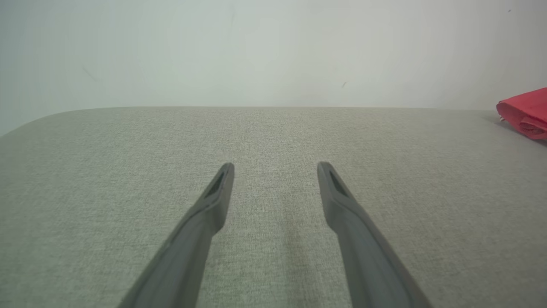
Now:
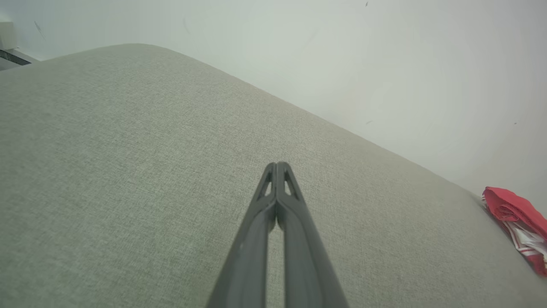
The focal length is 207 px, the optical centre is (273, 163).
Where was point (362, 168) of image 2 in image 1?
[357, 157]
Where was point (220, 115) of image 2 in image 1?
[115, 185]
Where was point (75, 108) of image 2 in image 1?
out of view
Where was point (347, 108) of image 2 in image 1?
[311, 79]
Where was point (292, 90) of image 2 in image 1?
[239, 88]
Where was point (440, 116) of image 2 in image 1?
[421, 39]
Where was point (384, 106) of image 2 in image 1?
[351, 57]
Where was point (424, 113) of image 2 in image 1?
[401, 43]
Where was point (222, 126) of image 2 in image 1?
[117, 205]
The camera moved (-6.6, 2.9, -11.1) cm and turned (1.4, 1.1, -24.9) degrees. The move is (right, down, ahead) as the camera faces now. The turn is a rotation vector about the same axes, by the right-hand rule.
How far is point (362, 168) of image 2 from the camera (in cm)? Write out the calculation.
Same point in image 1: (357, 157)
Lens distortion: small
Corrected for the turn = (357, 157) rotated by (-1.4, -1.1, 24.9) degrees = (346, 197)
Shift in y = 197 - 168 = 29 px
Pixels from centre = 197 - 163 = 34 px
Depth = (focal length * move down - pixels from centre * move ahead) / shift = (207 * 2.9 - 34 * (-11.1)) / 29 = (600.3 - (-377.4)) / 29 = 977.7 / 29 = 33.7 cm
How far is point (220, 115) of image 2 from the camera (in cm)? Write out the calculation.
Same point in image 1: (115, 185)
Lens distortion: small
Corrected for the turn = (115, 185) rotated by (-1.4, -1.1, 24.9) degrees = (113, 120)
Shift in x = 113 - 220 = -107 px
Pixels from centre = 113 - 273 = -160 px
Depth = (focal length * move right - pixels from centre * move ahead) / shift = (207 * (-6.6) - (-160) * (-11.1)) / (-107) = (-1366.2 - 1776) / (-107) = -3142.2 / (-107) = 29.4 cm
